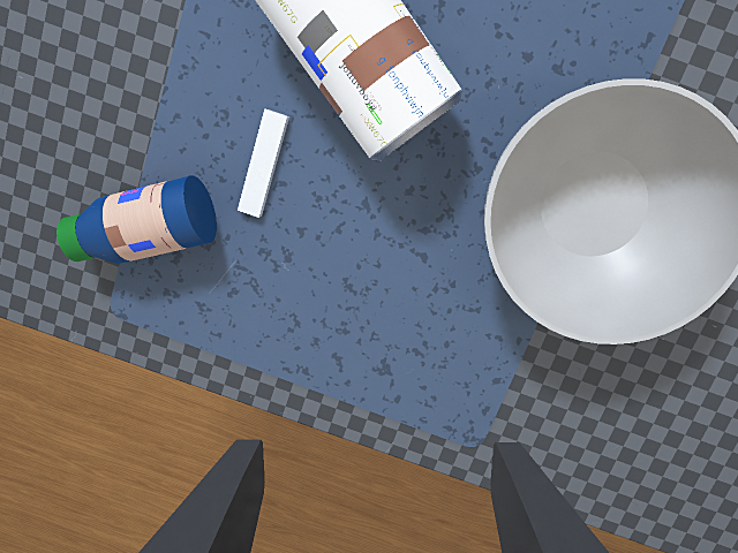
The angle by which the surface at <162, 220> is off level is 1°.
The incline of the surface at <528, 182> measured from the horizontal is 38°.
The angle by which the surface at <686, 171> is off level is 44°.
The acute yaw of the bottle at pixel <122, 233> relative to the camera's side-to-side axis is 14°.
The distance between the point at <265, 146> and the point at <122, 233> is 4.1 in.
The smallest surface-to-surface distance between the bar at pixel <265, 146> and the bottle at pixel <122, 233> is 0.7 in.
